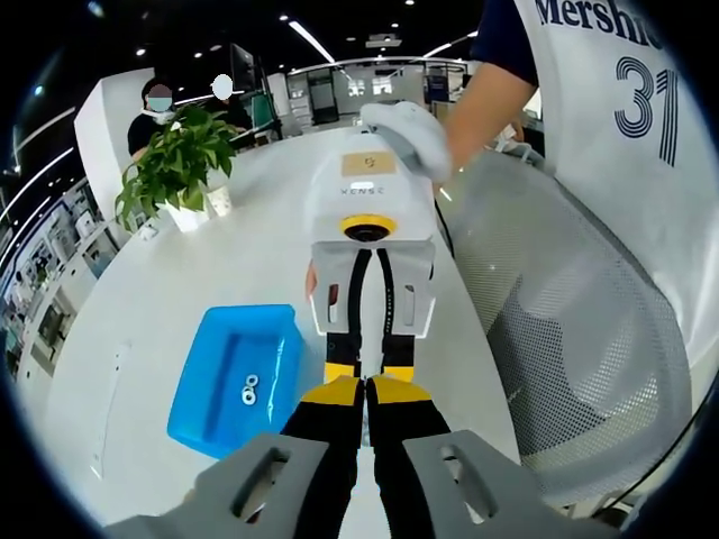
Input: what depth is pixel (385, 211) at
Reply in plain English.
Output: Estimated at 10.6 centimetres.
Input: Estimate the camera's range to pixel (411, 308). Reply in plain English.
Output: Close to 15.4 centimetres.
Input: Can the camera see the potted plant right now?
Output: Yes.
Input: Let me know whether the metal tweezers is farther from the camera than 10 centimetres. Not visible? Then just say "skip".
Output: skip
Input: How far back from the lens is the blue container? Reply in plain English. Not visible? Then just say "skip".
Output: The camera is 26.3 centimetres from the blue container.
